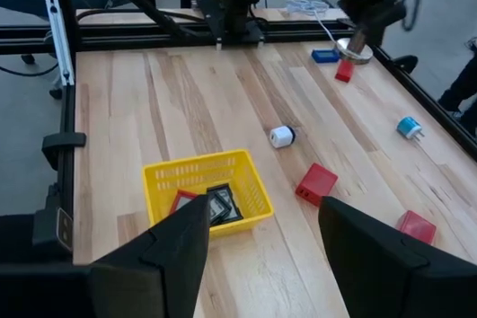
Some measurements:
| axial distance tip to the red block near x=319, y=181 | 31.5 cm. |
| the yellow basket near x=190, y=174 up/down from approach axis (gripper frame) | 11.6 cm down. |
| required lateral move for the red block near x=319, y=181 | Right. |
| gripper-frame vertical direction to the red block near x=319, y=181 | Down. |
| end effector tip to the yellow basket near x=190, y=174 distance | 32.7 cm. |
